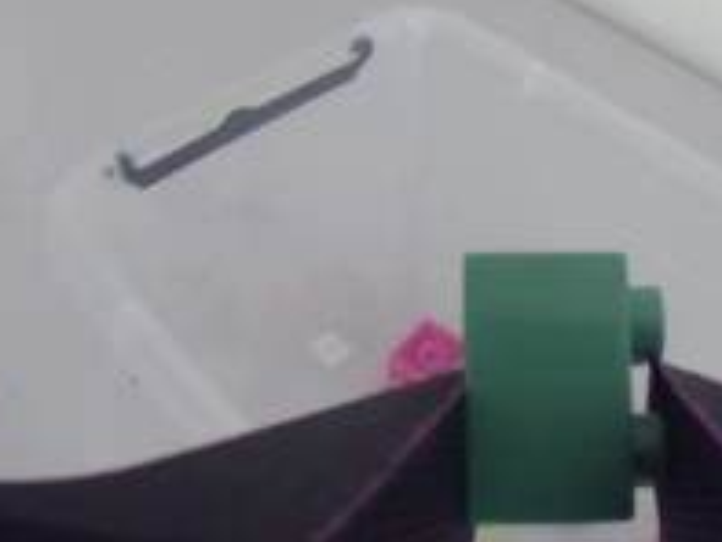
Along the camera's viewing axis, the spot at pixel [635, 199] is 296 millimeters out.
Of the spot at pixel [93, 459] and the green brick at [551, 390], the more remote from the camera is the spot at pixel [93, 459].
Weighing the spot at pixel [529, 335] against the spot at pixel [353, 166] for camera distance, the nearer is the spot at pixel [529, 335].
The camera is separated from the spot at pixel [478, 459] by 98 millimeters.
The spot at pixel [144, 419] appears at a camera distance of 421 millimeters.
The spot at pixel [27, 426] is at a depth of 419 millimeters.
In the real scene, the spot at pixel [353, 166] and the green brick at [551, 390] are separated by 280 millimeters, point to point.
